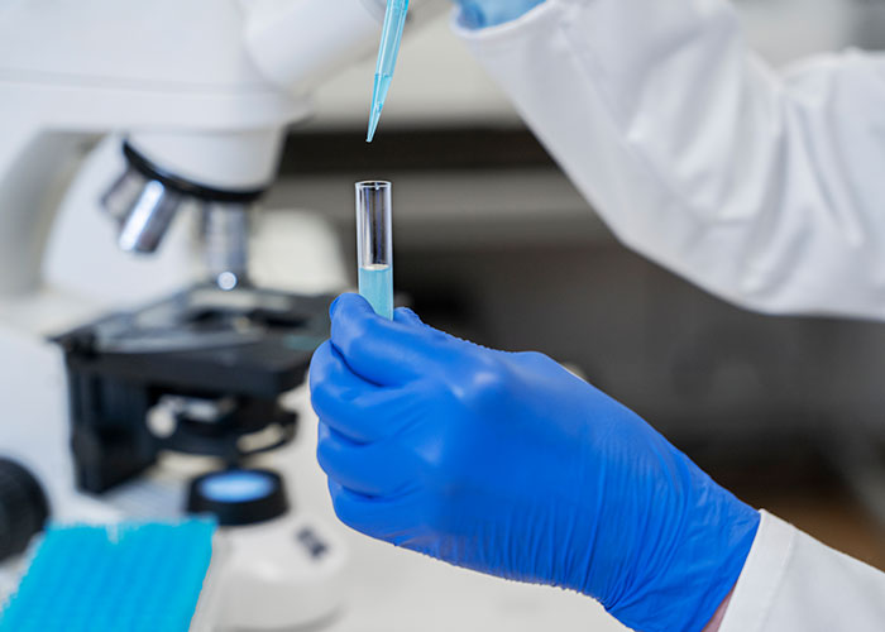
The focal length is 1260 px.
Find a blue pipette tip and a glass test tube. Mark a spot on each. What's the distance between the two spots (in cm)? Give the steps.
Blue pipette tip: at (377, 104), depth ~ 38.9 cm
Glass test tube: at (376, 245), depth ~ 39.8 cm
Gap in the image plane ~ 4.3 cm
Depth gap = 39.8 - 38.9 = 0.9 cm
Straight-line distance = sqrt(gap in the image plane**2 + depth gap**2) = sqrt(4.3**2 + 0.9**2) = 4.4 cm
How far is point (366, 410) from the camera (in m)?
0.386
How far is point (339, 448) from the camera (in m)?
0.394
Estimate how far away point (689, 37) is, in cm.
56.8
